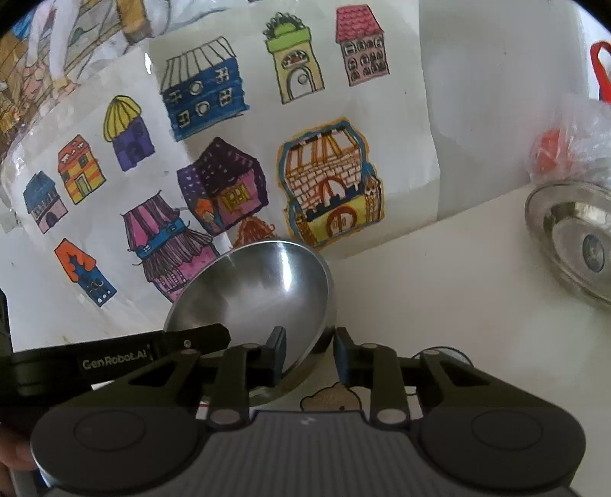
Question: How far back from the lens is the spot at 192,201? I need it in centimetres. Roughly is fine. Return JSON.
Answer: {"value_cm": 20}

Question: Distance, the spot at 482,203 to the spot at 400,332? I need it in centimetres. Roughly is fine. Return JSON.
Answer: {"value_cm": 18}

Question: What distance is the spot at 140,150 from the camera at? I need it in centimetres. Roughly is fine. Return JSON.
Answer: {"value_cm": 16}

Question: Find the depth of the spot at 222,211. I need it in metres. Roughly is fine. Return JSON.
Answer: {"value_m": 0.21}

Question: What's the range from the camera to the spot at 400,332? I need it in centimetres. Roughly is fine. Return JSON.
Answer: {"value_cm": 19}

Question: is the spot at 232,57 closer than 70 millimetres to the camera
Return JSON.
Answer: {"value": false}

